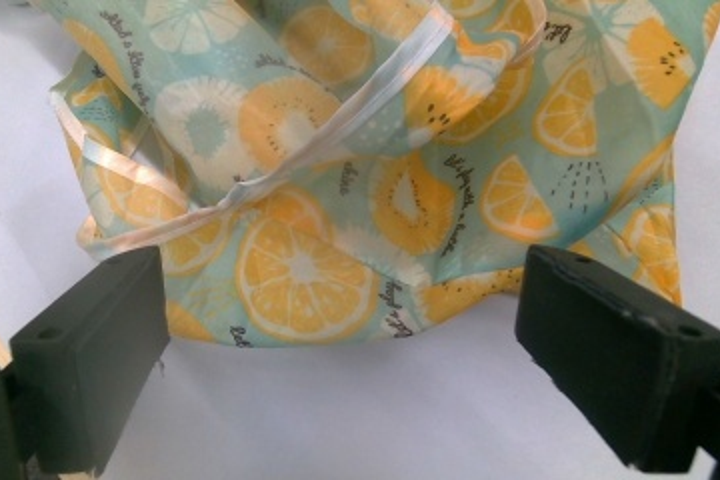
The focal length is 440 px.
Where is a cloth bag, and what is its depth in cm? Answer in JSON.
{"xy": [331, 201], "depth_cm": 15.4}
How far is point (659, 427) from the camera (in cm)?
6.5
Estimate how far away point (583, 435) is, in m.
0.185
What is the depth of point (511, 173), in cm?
15.7
